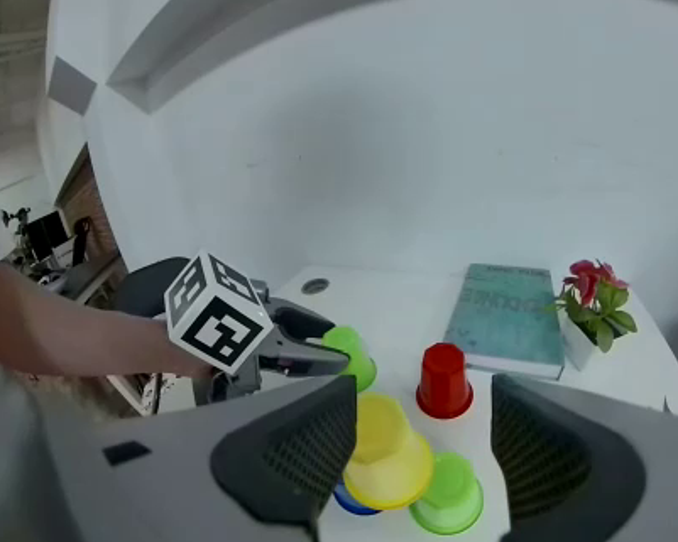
**Could you tell me how far apart the spot at pixel (393, 49) and the spot at pixel (546, 139) really are?**
0.32m

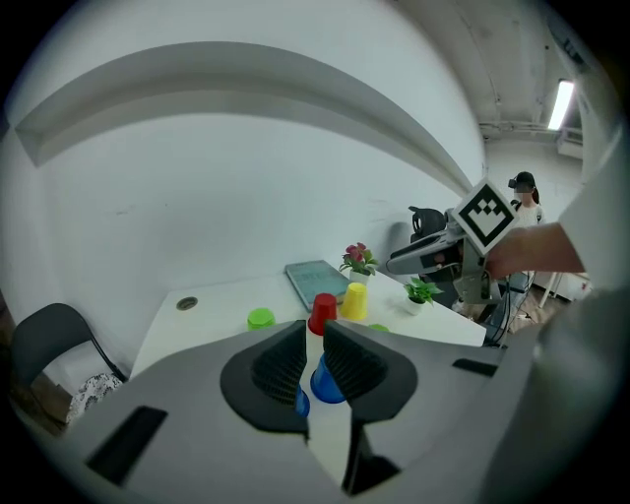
**Could you tell me how far apart the spot at pixel (440, 195) and the spot at pixel (308, 317) really are?**
1.57m

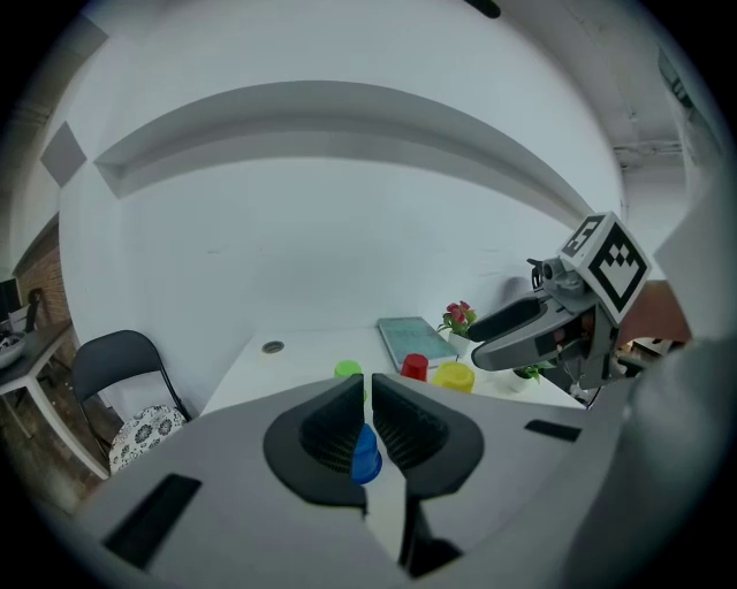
**Could you tell me how far apart the spot at pixel (434, 246) and the spot at pixel (267, 223) really are?**
0.56m

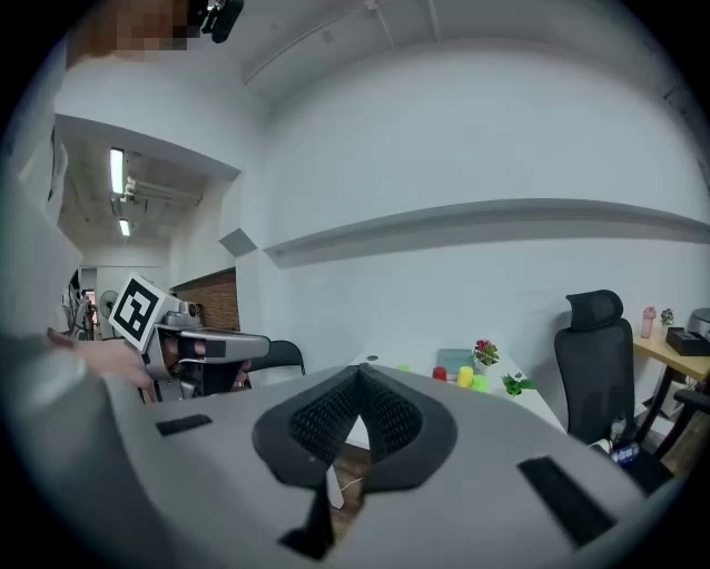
**Could you tell me how far apart the spot at pixel (306, 194) and the spot at pixel (230, 293) really are?**
1.57m

